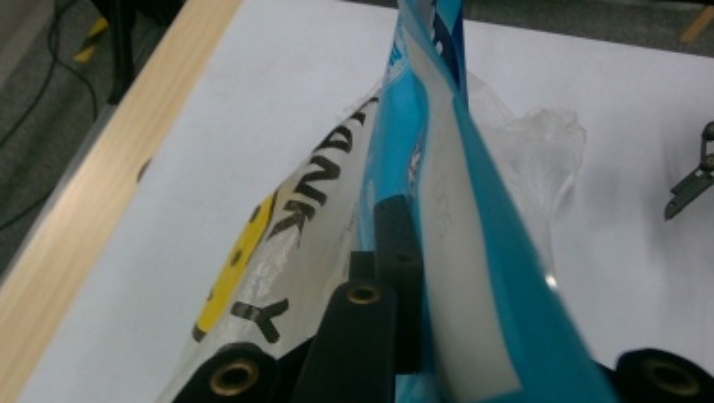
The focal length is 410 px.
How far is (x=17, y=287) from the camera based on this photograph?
1.157 ft

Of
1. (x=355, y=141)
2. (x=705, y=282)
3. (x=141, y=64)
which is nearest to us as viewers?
(x=355, y=141)

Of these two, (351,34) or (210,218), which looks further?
(351,34)

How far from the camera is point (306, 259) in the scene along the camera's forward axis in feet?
0.635

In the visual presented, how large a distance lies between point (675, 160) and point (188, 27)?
1.694ft

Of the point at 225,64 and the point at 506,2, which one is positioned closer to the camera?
the point at 225,64

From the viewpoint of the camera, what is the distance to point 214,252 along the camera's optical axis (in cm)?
33.6

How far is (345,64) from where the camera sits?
41.0 cm

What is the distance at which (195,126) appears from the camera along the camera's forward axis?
15.35 inches

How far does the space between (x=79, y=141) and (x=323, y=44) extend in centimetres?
111.2

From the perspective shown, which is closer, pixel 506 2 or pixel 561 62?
pixel 561 62

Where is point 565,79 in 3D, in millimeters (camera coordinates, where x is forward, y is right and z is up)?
(387, 202, 118)

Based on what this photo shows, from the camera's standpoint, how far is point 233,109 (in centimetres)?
39.6

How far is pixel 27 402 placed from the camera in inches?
11.62

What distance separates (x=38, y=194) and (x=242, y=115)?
107.9 cm

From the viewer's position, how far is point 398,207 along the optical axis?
0.114m

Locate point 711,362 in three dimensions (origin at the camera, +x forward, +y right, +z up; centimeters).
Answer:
(27.9, 25.2, -11.5)

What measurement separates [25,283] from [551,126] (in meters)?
0.454

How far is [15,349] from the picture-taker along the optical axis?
33.0 centimetres

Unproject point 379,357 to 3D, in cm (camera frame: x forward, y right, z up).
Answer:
(5.8, 0.3, -2.2)

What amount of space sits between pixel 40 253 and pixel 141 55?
1157 mm

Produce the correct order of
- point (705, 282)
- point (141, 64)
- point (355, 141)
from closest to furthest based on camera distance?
1. point (355, 141)
2. point (705, 282)
3. point (141, 64)

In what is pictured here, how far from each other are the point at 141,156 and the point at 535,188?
0.368 m
